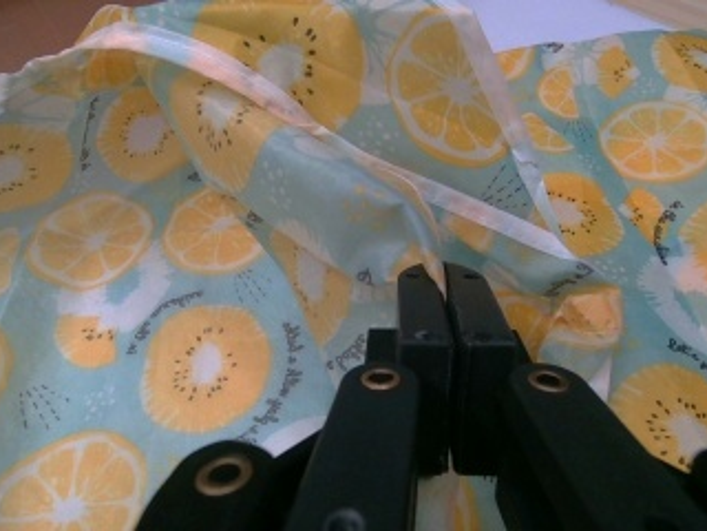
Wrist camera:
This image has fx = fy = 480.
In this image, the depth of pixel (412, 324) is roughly 81 mm.
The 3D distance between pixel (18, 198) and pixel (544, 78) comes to 253 mm.
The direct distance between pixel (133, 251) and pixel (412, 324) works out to 166 mm.
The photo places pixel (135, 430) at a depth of 163 mm.
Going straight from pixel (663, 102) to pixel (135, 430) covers 264 mm.
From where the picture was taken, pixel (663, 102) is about 220 mm away.
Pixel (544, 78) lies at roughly 242 mm from the camera.
